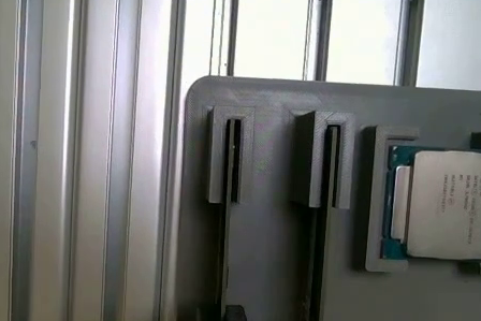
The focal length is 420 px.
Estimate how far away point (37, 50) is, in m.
0.177
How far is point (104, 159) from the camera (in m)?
0.180
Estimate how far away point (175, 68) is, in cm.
17.8
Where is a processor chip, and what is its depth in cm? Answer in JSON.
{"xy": [457, 186], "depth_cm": 16.2}
